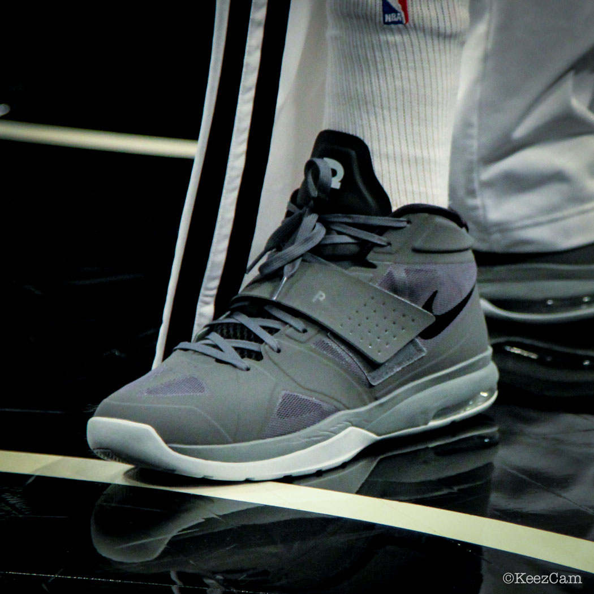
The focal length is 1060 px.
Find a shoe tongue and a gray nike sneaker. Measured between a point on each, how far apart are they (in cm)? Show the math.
Shoe tongue: pixel (351, 176), depth: about 80.8 cm
Gray nike sneaker: pixel (319, 341), depth: about 77.6 cm
Gap across the image: about 12.7 cm
Depth gap = 80.8 - 77.6 = 3.2 cm
Distance = sqrt(gap across the image^2 + depth gap^2) = sqrt(12.7^2 + 3.2^2) = 13.1 cm
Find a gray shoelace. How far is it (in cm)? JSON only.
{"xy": [289, 262], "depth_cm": 78.6}
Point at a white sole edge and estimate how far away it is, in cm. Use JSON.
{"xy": [268, 468], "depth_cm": 73.2}
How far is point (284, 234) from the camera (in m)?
0.811
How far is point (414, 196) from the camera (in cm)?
83.8
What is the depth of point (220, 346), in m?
0.755
